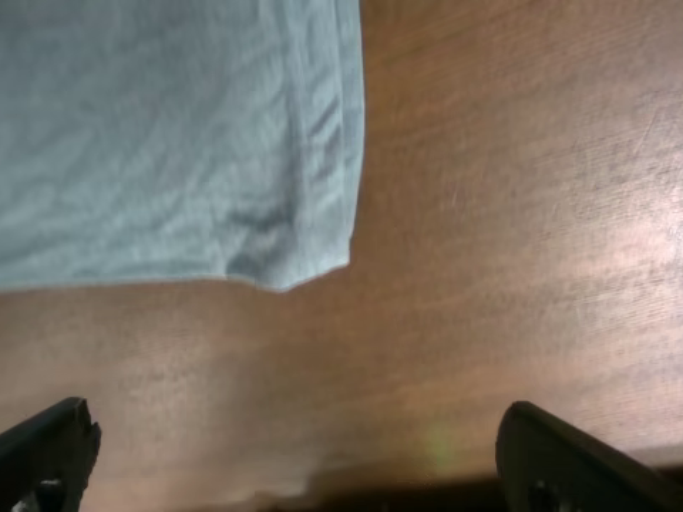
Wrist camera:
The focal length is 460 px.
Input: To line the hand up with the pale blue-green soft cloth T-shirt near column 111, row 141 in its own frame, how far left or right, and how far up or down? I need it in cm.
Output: 8.3 to the left, 3.2 up
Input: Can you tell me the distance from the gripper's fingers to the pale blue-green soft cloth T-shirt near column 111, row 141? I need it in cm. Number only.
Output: 16.2
